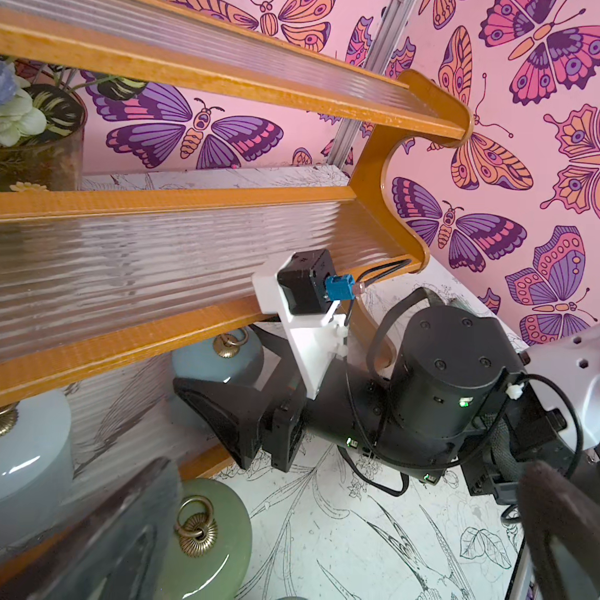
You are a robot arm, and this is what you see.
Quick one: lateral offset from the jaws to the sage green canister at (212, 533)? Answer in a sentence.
Measured sideways from the fingers, the position of the sage green canister at (212, 533) is 8.5 cm left.
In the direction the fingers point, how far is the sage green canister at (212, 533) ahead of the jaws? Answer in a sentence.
Looking down the gripper's axis, the fingertips are behind the sage green canister at (212, 533) by 6.5 cm.
